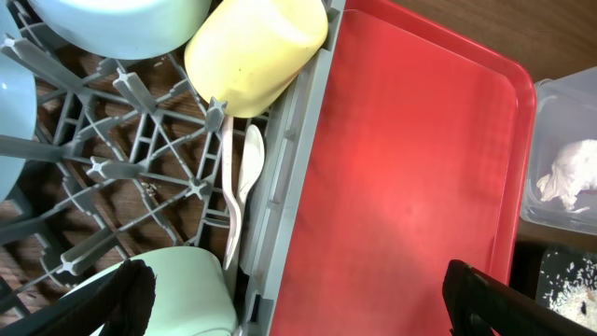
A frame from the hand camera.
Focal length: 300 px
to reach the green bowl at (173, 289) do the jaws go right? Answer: No
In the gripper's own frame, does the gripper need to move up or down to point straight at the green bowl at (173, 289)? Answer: Down
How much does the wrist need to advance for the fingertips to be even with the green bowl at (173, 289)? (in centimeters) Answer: 4.6 centimeters
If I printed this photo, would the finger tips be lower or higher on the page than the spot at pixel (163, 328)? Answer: Higher
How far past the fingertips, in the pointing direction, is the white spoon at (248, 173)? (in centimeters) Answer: 14.9 centimeters
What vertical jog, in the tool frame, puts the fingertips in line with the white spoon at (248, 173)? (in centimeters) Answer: Down 3.9 centimeters
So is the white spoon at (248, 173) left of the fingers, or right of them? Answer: Left
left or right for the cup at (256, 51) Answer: Left
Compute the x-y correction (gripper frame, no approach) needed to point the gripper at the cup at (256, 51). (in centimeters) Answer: Left 2.4 centimeters and up 5.6 centimeters
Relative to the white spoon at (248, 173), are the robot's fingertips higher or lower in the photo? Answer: Lower
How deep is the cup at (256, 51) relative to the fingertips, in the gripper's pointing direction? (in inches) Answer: 4.7 inches
